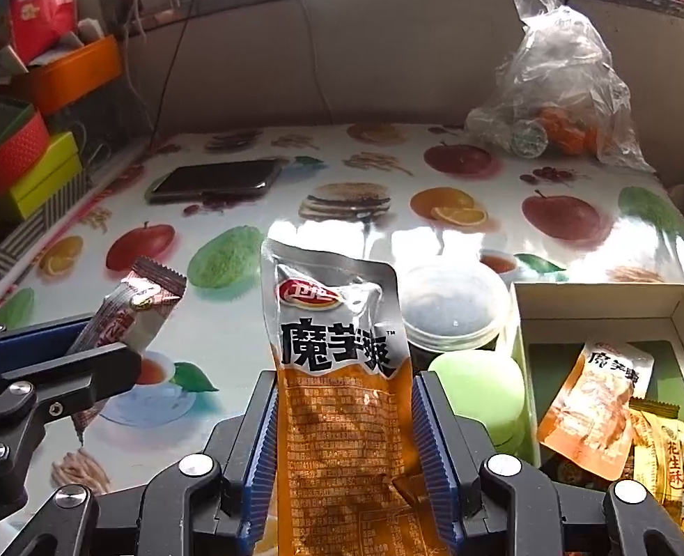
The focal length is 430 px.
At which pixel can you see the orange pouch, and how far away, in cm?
[347,426], 11.3 cm

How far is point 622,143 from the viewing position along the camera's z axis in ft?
1.29

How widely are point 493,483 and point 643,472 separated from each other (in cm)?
15.7

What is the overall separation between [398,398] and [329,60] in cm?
58.5

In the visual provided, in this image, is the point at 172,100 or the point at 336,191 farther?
the point at 172,100

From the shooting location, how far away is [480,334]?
215mm

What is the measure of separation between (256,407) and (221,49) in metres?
0.66

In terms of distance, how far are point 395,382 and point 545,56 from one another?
0.44 meters

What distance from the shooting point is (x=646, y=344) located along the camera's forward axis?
249 mm

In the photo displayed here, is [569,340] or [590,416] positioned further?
[569,340]

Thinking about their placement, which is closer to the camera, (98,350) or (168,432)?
(98,350)

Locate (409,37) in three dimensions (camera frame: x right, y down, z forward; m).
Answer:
(0.096, -0.342, 0.538)

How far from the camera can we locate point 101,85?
57.8 centimetres

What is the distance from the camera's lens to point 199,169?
52.9cm

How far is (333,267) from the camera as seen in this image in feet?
0.49

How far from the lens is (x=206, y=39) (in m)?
0.59

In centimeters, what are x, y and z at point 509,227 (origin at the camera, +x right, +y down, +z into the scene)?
(15.5, -4.6, 37.4)

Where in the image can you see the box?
(601, 304)

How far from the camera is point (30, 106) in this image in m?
0.43
